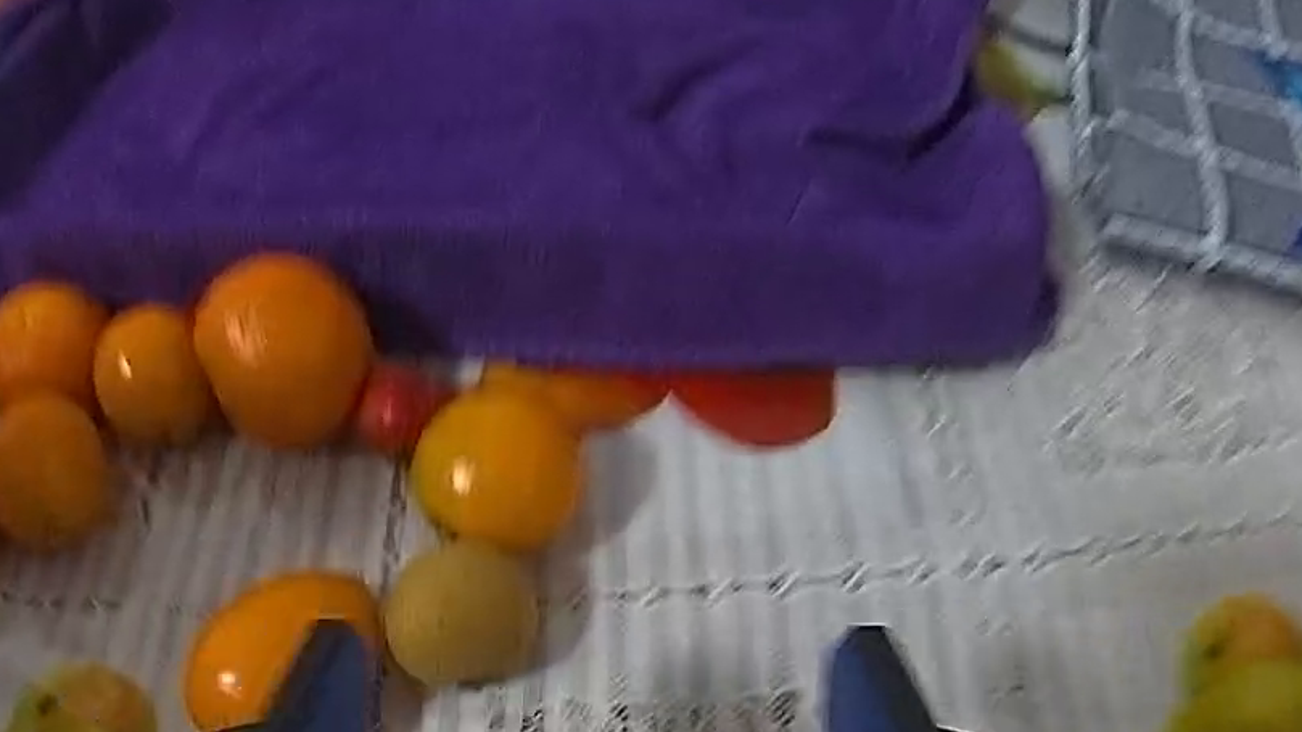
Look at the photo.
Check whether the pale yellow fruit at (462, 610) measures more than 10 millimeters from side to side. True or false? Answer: true
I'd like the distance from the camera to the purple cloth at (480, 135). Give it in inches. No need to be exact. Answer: About 12 inches from the camera.
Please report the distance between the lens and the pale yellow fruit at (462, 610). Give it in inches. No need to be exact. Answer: It's about 7 inches away.
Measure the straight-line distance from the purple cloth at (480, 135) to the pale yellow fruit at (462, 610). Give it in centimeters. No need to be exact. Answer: Best guess: 17 centimeters.
